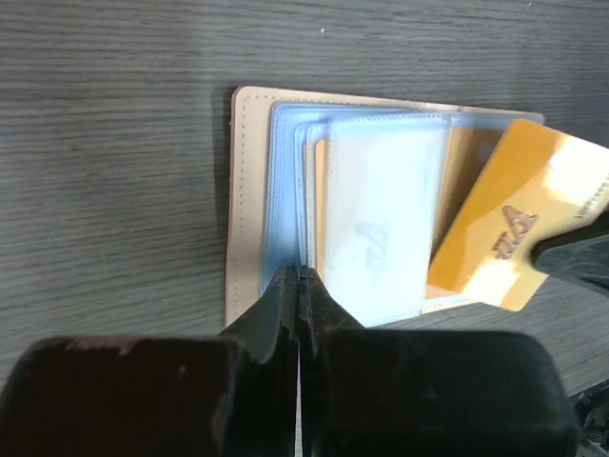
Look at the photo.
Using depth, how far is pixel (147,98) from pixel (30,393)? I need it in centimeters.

Roughly 10.8cm.

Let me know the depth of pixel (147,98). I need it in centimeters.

I'd estimate 11.8cm.

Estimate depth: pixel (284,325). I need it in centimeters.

8.8cm or so.

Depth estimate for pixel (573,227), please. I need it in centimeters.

Close to 16.3cm.

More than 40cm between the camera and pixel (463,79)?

no

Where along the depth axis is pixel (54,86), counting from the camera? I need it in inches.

Maybe 4.2in.

